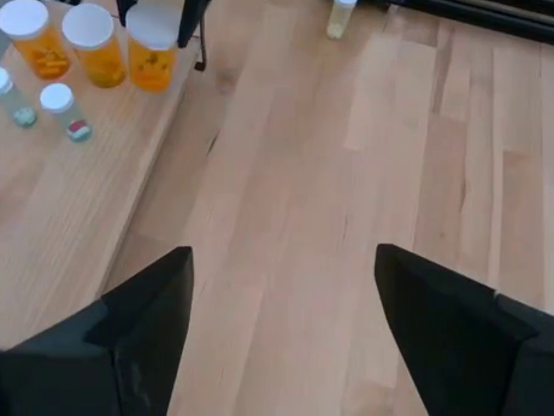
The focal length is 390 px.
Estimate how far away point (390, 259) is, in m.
0.10
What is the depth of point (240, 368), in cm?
35.9
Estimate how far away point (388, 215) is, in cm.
42.6
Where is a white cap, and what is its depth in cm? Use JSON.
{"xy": [153, 18], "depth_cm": 31.7}
